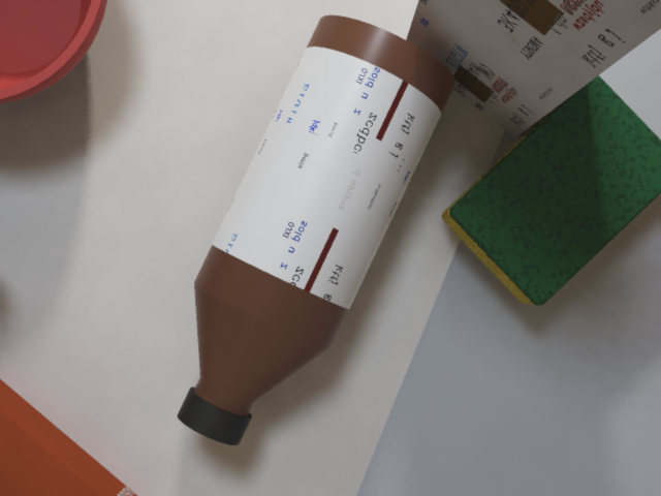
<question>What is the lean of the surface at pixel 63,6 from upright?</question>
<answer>90 deg</answer>
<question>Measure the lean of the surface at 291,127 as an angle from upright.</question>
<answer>50 deg</answer>
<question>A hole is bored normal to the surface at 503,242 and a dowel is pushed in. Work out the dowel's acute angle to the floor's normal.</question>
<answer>0 deg</answer>
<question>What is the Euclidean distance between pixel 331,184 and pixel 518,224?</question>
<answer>3.5in</answer>
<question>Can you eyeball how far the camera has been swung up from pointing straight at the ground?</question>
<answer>2 deg</answer>
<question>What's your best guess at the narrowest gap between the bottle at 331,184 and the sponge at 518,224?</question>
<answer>0.9in</answer>
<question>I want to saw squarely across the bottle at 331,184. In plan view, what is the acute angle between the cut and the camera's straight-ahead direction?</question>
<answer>65 deg</answer>
